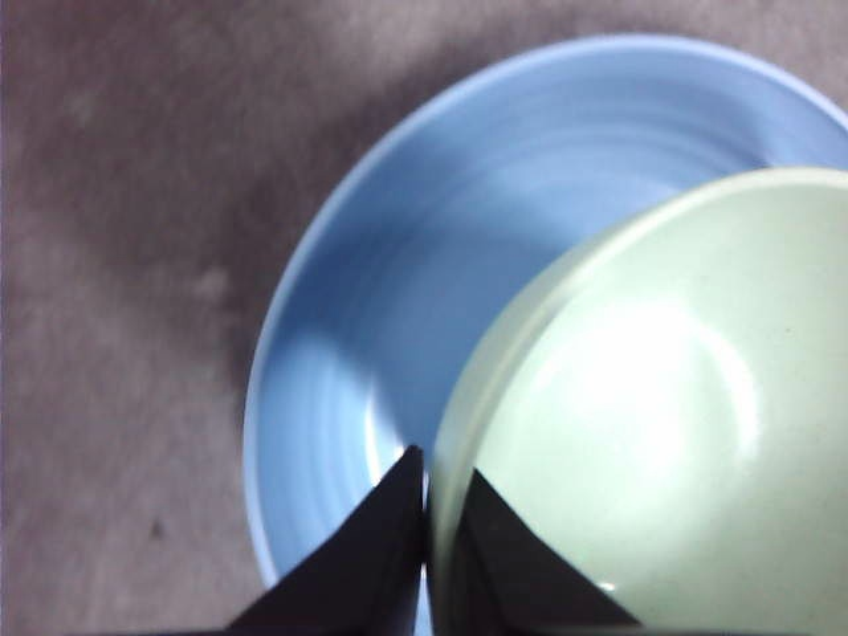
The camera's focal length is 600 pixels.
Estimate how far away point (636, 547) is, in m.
0.163
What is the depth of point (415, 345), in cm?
17.0
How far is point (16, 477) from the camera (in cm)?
16.4
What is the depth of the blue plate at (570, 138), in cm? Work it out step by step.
Real size ~ 15.8 cm
Opposite edges: (245, 418), (746, 56)
Size in pixels = sqrt((746 - 245)**2 + (418 - 56)**2) = 618 px
Distance = focal length * real size / size in pixels = 600 * 15.8 / 618 = 15.3 cm
